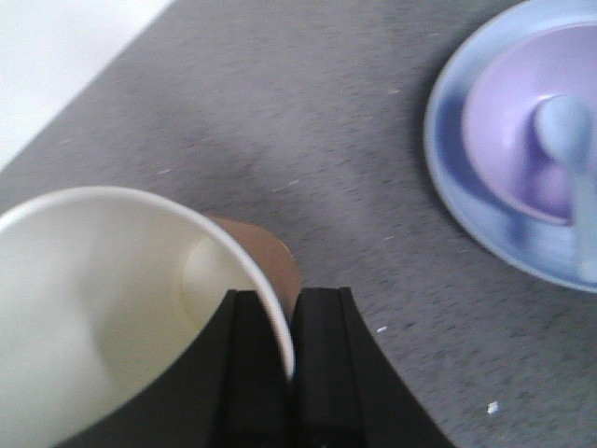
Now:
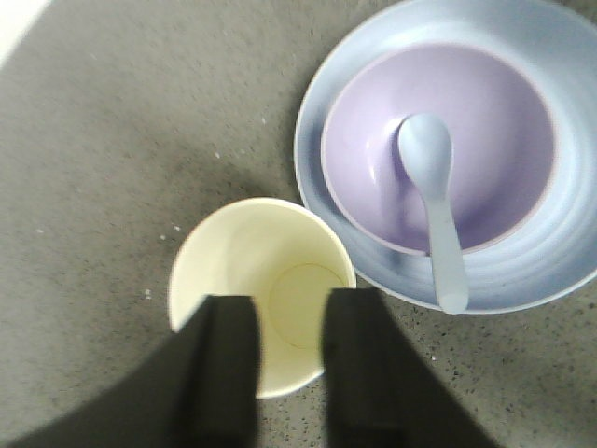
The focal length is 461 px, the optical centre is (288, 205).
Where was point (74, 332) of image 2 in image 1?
hidden
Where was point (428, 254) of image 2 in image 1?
[570, 223]
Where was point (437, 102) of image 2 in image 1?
[579, 86]
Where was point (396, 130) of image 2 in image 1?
[533, 113]
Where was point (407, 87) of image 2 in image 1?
[551, 67]
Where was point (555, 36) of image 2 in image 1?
out of view
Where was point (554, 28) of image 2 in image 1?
out of view
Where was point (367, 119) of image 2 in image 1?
[504, 95]
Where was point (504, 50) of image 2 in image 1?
out of view
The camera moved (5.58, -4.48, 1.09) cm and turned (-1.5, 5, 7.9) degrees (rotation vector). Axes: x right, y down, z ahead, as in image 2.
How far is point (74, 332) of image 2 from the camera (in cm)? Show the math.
Match in image 1: hidden, so can't triangulate
Depth ≈ 37.8 cm
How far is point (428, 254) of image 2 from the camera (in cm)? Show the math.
Match in image 1: (570, 223)
Lens distortion: small
Without the rotation = (570, 223) rotated by (1.5, -5, -7.9) degrees = (517, 176)
Shift in x = 517 - 428 = 89 px
Pixels from centre = 517 - 288 = 229 px
Depth = (focal length · move right - pixels from centre · move ahead) / shift = (461 · 5.58 - 229 · 1.09) / 89 = (2572.38 - 249.61) / 89 = 2322.77 / 89 = 26.1 cm
